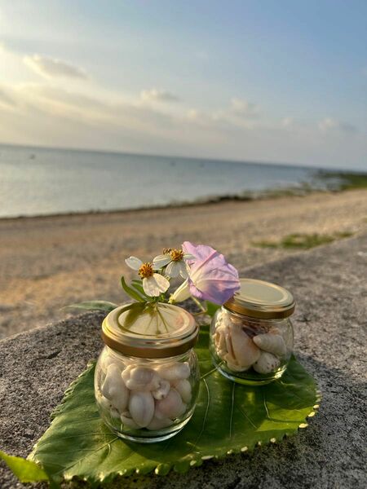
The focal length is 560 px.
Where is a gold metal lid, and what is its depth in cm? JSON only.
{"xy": [150, 330], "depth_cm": 27.9}
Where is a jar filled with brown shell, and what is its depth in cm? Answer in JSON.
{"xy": [254, 333], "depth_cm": 32.4}
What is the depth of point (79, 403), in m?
0.317
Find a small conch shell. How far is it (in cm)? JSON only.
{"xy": [115, 388], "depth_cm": 27.2}
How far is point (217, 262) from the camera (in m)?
0.298
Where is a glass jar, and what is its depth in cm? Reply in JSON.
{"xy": [147, 371], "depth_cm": 27.0}
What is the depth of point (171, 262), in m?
0.298
